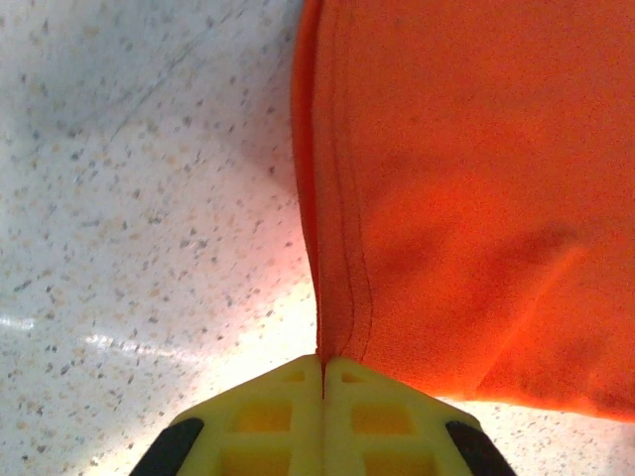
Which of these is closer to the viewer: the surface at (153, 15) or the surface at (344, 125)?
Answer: The surface at (153, 15)
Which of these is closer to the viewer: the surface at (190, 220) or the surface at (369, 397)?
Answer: The surface at (369, 397)
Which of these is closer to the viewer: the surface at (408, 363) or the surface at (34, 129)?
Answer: The surface at (34, 129)
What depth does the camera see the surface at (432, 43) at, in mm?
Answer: 194 mm
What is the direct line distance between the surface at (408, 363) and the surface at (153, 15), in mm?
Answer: 199 mm
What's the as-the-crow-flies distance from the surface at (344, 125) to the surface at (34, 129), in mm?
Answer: 128 mm
